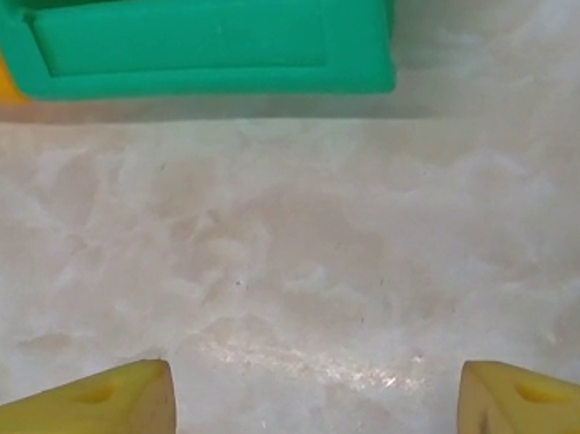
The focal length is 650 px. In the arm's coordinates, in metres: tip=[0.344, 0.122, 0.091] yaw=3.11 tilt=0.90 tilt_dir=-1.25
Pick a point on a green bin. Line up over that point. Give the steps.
Green bin: at (189, 48)
Going straight down, the gripper lands at: (442, 397)
Gap right in the picture: about -0.053 m
Gap up in the picture: about 0.088 m
Picture right, in the arm's axes = (cos(yaw), sin(yaw)) = (cos(3.11), sin(3.11)) = (-1.000, 0.032)
Picture up, in the arm's axes = (-sin(yaw), cos(yaw)) = (-0.032, -1.000)
Move = gap right * picture right + gap up * picture up = -0.053 * (-1.000, 0.032) + 0.088 * (-0.032, -1.000) = (0.050, -0.090) m
Goal = tip + move = (0.344, 0.122) + (0.050, -0.090) = (0.394, 0.032) m
Distance to move = sqrt(0.050^2 + (-0.090)^2) = 0.103 m
Lined up already (within 0.02 m)? 0.103 >= 0.02, so no
